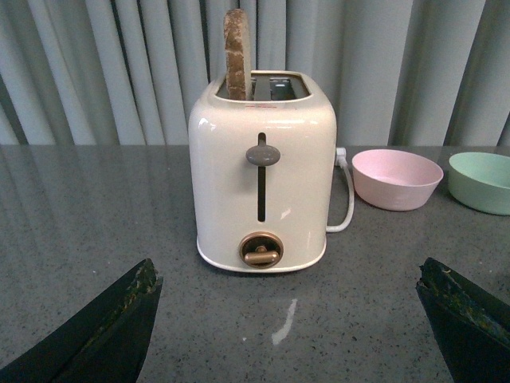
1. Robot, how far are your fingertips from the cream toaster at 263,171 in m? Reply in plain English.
Straight-line range from the fingertips to the cream toaster at 263,171: 0.138 m.
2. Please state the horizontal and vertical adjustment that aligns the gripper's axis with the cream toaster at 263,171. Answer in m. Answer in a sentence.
The sideways and vertical offset from the gripper's axis to the cream toaster at 263,171 is 0.002 m to the left and 0.032 m down.
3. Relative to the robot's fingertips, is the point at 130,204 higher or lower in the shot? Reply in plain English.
The point at 130,204 is higher in the shot.
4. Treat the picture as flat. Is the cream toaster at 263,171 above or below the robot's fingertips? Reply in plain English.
The cream toaster at 263,171 appears above the robot's fingertips in the picture.
